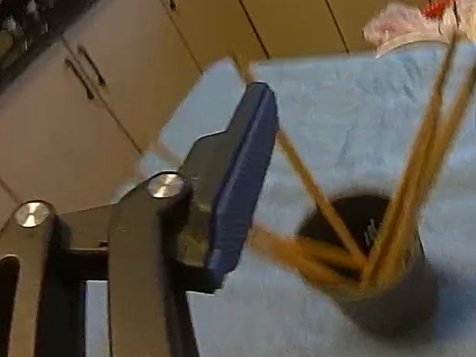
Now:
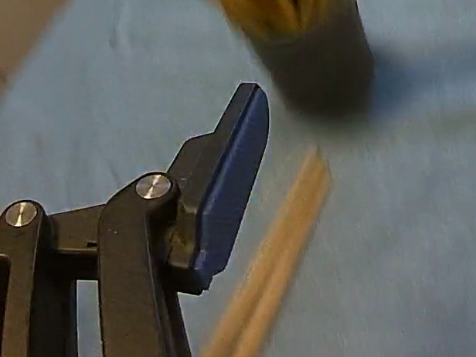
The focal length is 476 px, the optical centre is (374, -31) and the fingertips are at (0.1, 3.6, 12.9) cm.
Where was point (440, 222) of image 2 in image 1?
out of view
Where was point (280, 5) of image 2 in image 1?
[350, 253]
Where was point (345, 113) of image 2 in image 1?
[414, 338]
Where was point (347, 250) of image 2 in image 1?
out of view
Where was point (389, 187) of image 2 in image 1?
out of view
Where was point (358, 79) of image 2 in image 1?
[426, 304]
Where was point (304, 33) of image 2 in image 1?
[378, 292]
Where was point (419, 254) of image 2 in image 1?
out of view
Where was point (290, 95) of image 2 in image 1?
[364, 325]
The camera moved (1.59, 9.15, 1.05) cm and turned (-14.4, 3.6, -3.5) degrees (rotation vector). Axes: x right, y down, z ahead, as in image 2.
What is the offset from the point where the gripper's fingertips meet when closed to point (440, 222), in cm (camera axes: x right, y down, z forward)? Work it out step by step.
Same point in image 1: out of view, so can't triangulate
Depth ≈ 24.5 cm
Right of the camera ≈ 3.8 cm
Down from the camera ≈ 14.5 cm
From the fingertips = (right, down, depth) - fingertips = (3.8, 14.5, 24.5) - (0.1, 3.6, 12.9) = (3.7, 10.9, 11.6) cm
Would closing now pinch that exact spot? no
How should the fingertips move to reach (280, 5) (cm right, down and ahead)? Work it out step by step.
Same point in image 1: (350, 253)
Lens distortion: too large to triangulate
Depth ≈ 28.9 cm
Right of the camera = (x - centre x) * depth / focal length = (280 - 374) * 28.9 / 476 = -5.7 cm
Down from the camera = (y - centre y) * depth / focal length = (5 - (-31)) * 28.9 / 476 = 2.2 cm
From the fingertips = (right, down, depth) - fingertips = (-5.7, 2.2, 28.9) - (0.1, 3.6, 12.9) = (-5.8, -1.4, 16.0) cm
Would closing now pinch that exact spot? no
